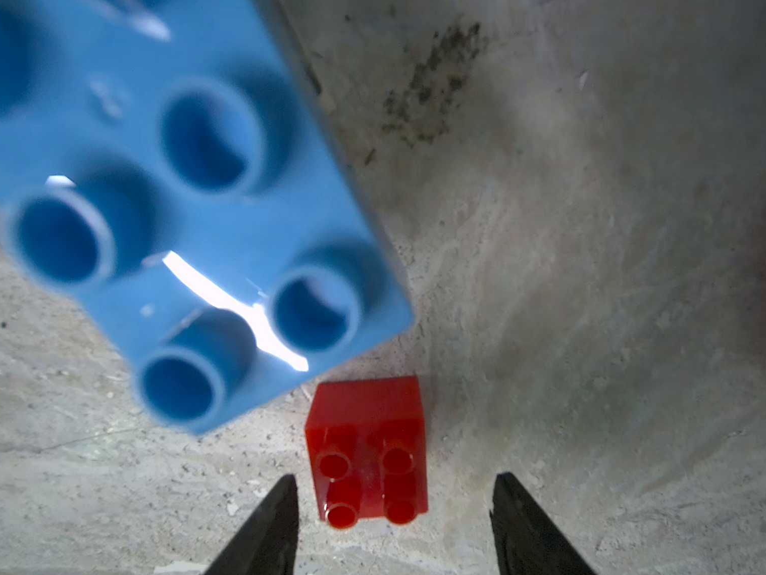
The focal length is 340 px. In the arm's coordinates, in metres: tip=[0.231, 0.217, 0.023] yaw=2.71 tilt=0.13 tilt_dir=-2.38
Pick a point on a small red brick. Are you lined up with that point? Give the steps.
Small red brick: at (369, 449)
Where the gripper would land: (392, 491)
Error right in the picture ~ -0.006 m
Error up in the picture ~ 0.016 m
Picture right, in the arm's axes = (cos(yaw), sin(yaw)) = (cos(2.71), sin(2.71)) = (-0.908, 0.418)
Picture up, in the arm's axes = (-sin(yaw), cos(yaw)) = (-0.418, -0.908)
Move = error right * picture right + error up * picture up = -0.006 * (-0.908, 0.418) + 0.016 * (-0.418, -0.908) = (-0.001, -0.017) m
Goal = tip + move = (0.231, 0.217) + (-0.001, -0.017) = (0.230, 0.200) m
Length of the move = sqrt((-0.001)**2 + (-0.017)**2) = 0.017 m
Lined up (within 0.02 m)? 0.017 < 0.02, so yes
